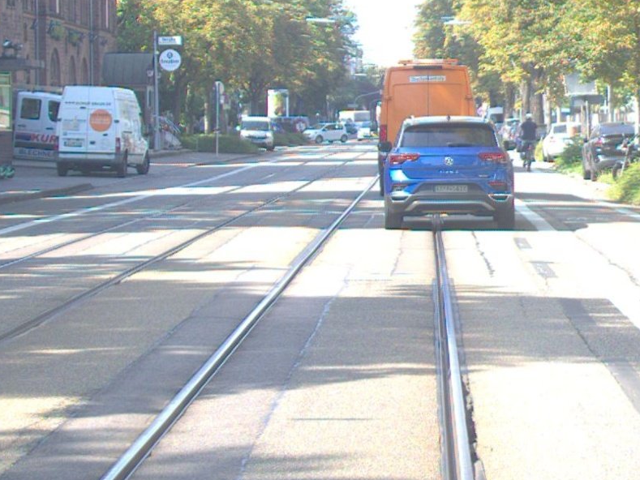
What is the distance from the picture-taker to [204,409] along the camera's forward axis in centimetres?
1453

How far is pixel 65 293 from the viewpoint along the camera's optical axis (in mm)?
23310

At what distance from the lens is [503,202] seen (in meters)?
36.8

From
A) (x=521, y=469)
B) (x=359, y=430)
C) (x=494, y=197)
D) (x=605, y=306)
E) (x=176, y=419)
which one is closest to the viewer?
(x=521, y=469)

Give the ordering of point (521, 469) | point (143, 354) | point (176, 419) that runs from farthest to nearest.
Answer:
1. point (143, 354)
2. point (176, 419)
3. point (521, 469)

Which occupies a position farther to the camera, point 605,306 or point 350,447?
point 605,306

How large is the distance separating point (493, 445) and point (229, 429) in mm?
1364

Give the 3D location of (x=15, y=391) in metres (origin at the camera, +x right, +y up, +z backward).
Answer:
(-1.63, -0.81, -15.09)

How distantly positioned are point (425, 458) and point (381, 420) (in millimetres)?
1557

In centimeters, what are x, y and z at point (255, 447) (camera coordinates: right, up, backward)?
(-29, -92, -1247)

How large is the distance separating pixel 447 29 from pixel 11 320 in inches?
1346

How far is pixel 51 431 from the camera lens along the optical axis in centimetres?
1334

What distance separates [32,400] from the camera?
1463cm

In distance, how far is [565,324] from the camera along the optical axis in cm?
1963

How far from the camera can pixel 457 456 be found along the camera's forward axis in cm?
1227

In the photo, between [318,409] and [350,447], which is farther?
[318,409]

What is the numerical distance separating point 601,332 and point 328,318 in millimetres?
2346

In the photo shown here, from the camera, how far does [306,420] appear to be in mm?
13721

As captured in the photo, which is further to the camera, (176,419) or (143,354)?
(143,354)

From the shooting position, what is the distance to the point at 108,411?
558 inches

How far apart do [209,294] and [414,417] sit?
940 centimetres

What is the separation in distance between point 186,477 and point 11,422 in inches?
86.6

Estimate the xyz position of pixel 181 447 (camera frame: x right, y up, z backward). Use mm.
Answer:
(-630, -935, -12727)
